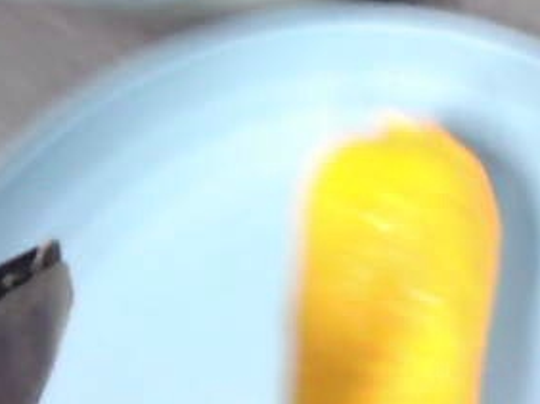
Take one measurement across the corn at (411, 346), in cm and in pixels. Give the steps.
True size ≈ 3.8 cm
Edge pixels: (296, 337), (485, 353)
Apparent size = sqrt((485 - 296)^2 + (353 - 337)^2) = 190 px
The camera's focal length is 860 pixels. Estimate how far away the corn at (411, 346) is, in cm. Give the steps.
Depth = focal length * true size / apparent size = 860 * 3.8 / 190 = 17.2 cm
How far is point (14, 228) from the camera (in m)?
0.203
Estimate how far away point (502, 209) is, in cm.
19.8
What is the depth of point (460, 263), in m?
0.170
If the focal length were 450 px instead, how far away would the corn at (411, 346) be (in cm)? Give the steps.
Depth = focal length * true size / apparent size = 450 * 3.8 / 190 = 9.0 cm
